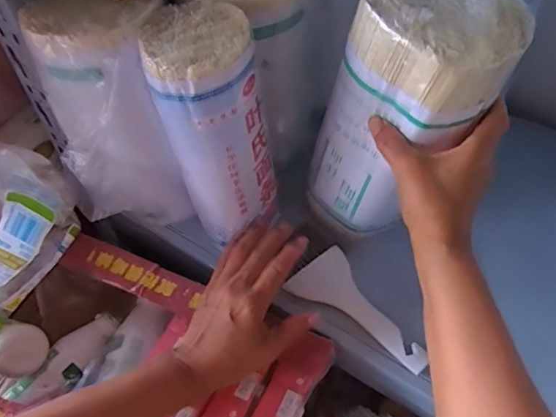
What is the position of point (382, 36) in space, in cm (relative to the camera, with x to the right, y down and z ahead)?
(7.3, -11.9, 34.2)

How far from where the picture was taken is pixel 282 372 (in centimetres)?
43.1

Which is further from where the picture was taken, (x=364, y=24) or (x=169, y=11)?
(x=169, y=11)

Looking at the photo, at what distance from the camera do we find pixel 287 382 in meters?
0.424

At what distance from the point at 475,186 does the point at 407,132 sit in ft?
0.211

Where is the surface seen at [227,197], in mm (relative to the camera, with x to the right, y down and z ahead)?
(-46, -10, 443)

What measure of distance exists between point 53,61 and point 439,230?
1.024 feet

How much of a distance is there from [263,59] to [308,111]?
0.098 metres

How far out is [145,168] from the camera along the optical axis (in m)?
0.431

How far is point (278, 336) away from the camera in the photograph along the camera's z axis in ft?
1.344

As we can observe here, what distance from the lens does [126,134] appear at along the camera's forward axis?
39.2cm

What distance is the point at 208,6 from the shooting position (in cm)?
39.1

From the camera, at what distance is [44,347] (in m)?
0.482

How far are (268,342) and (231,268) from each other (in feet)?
0.249

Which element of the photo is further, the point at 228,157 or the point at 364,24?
the point at 228,157

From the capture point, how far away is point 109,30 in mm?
373

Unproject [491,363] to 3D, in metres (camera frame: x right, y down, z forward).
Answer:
(0.122, 0.088, 0.280)

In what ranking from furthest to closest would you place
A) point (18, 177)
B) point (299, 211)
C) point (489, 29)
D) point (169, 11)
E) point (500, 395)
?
1. point (299, 211)
2. point (18, 177)
3. point (169, 11)
4. point (489, 29)
5. point (500, 395)

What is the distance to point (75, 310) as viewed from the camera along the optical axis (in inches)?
21.63

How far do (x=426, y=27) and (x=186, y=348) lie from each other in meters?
0.303

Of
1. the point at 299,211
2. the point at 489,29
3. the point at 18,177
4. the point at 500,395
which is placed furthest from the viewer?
the point at 299,211

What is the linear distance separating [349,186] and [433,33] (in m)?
0.169
